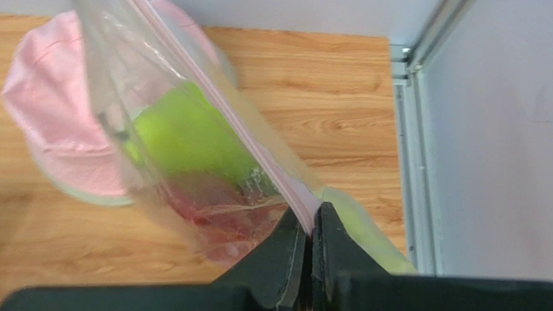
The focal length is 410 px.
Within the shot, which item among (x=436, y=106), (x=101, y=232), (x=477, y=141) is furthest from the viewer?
(x=436, y=106)

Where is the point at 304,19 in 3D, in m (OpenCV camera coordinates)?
(0.042, -0.194, 0.588)

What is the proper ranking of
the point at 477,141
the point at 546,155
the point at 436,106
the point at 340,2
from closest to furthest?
the point at 546,155 → the point at 477,141 → the point at 340,2 → the point at 436,106

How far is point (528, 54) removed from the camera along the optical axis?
38.5 cm

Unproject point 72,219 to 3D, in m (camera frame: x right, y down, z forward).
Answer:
(-0.246, 0.078, 0.513)

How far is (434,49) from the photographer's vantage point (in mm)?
595

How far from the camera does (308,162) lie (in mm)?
549

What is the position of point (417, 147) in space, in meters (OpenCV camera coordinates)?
(0.213, -0.012, 0.599)

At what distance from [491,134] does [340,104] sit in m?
0.207

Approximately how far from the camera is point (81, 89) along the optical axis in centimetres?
45.6

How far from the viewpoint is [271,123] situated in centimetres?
56.5

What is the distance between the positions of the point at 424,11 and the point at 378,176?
0.793ft

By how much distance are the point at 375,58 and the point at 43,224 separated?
1.621 feet

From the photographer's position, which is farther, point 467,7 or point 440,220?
point 440,220

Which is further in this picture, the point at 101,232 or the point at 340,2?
the point at 340,2

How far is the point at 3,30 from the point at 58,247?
31.6 centimetres

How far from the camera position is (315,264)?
0.291 ft

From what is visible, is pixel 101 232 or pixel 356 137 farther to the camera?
pixel 356 137

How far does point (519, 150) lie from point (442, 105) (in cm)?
19.7

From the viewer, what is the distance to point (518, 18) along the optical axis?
403 millimetres

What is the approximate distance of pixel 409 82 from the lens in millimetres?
632

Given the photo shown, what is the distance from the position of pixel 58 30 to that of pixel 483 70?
18.78 inches

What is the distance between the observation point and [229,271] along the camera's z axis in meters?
0.087
